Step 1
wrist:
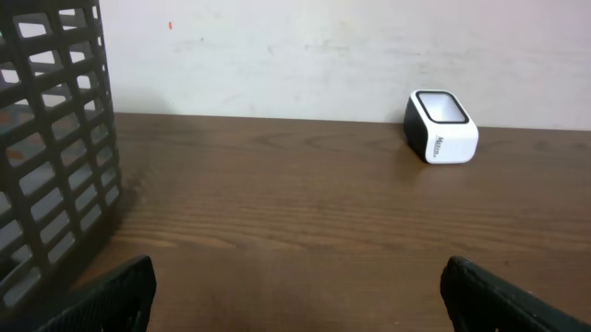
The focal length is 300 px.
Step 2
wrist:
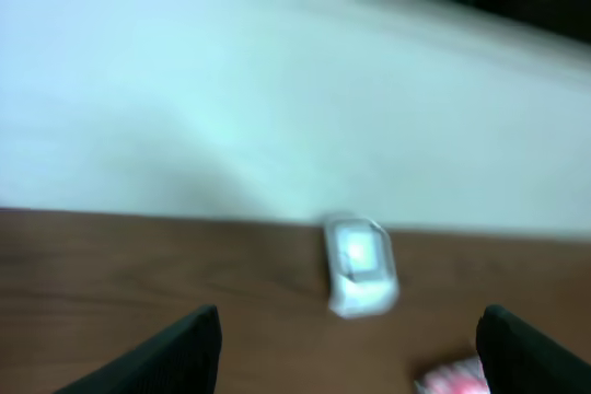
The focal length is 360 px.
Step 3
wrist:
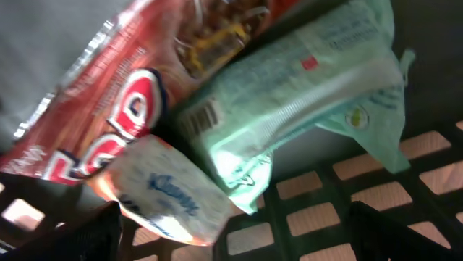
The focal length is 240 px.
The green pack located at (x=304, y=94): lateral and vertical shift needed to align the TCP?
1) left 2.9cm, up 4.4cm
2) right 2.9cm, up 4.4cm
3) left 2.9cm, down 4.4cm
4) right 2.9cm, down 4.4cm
2)
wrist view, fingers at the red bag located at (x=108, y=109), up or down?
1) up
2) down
1)
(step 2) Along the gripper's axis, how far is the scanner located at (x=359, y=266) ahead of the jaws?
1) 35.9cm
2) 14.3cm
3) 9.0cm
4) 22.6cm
1)
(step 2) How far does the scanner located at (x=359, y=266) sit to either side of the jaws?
Right 1.6cm
